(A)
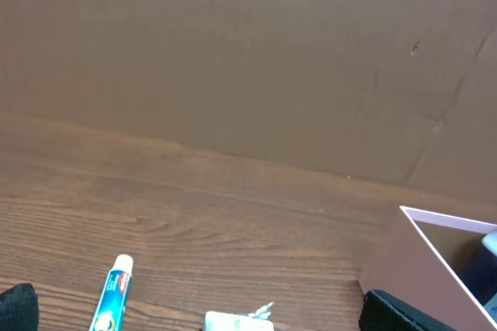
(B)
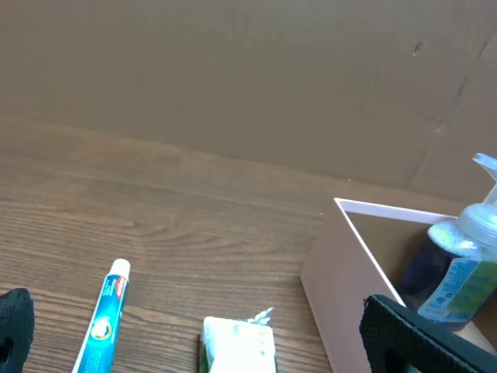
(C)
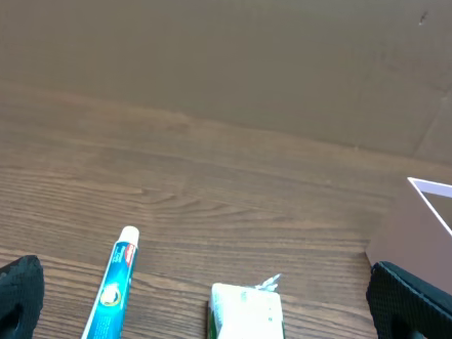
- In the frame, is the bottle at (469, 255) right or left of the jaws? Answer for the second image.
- right
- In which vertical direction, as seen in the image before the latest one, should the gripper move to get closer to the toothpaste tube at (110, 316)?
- down
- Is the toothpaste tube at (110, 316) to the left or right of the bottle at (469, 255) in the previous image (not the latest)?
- left
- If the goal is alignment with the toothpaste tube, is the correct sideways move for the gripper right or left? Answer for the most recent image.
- left
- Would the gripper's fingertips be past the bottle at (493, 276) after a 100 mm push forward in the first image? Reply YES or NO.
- NO
